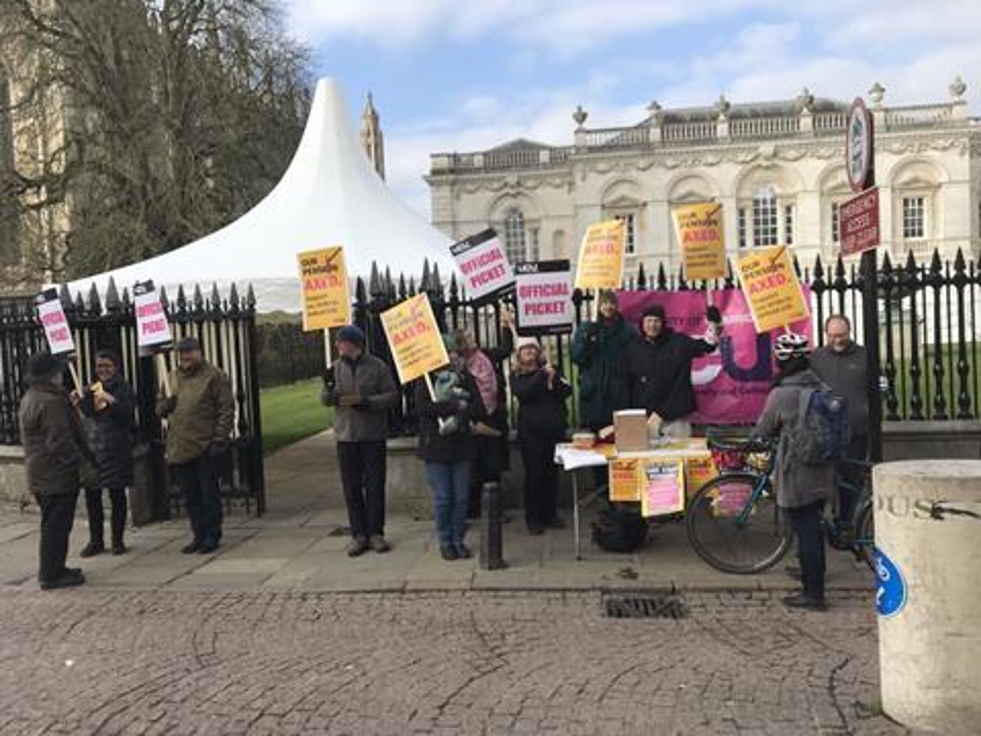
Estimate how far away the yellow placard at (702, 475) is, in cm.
711.7
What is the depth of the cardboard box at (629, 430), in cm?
727.3
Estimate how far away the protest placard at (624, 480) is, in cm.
714.8
